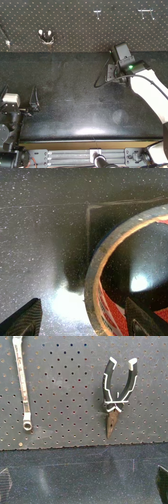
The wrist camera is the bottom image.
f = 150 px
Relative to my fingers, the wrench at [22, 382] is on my left.
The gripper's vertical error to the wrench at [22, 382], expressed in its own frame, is 11 millimetres up.
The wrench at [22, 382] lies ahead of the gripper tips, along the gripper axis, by 207 millimetres.
